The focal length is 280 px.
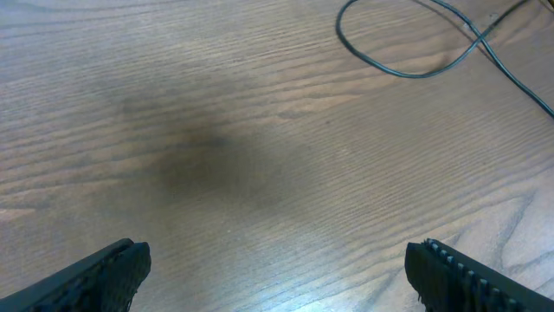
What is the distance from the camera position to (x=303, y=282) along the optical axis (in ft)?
0.829

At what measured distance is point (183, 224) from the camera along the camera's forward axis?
257mm

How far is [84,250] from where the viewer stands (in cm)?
23.8

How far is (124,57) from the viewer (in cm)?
30.8

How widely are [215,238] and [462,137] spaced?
302 mm

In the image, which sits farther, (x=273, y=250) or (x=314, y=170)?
(x=314, y=170)

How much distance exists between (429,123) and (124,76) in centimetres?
35.0

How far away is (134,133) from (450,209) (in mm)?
337

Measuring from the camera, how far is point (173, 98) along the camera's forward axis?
299 millimetres

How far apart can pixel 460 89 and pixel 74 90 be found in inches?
17.68

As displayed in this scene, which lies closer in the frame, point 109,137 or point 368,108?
point 109,137

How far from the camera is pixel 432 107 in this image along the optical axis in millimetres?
341

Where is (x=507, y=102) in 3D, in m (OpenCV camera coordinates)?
(0.296, -0.070, 0.360)

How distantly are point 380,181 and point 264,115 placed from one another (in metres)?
0.142

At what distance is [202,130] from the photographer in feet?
0.954

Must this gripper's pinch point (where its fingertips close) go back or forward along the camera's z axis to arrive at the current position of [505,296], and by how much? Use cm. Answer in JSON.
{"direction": "back", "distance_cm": 3.4}

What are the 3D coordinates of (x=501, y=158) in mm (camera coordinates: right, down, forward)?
(262, 2, 329)

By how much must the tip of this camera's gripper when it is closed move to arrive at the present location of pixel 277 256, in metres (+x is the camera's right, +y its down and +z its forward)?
(-0.001, 0.057, 0.162)

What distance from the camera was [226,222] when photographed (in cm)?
26.2

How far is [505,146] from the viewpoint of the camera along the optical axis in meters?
0.335

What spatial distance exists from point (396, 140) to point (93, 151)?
12.46 inches

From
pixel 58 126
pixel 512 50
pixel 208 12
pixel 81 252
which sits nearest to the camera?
pixel 81 252

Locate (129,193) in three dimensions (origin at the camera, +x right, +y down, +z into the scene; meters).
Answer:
(-0.139, 0.034, 0.259)

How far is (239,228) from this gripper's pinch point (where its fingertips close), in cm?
17.4

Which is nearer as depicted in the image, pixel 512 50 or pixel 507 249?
pixel 507 249

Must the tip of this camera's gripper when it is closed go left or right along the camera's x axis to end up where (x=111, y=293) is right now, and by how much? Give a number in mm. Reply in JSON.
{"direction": "left", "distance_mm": 47}

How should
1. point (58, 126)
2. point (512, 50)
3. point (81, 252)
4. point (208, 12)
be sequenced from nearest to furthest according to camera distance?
point (81, 252), point (58, 126), point (208, 12), point (512, 50)
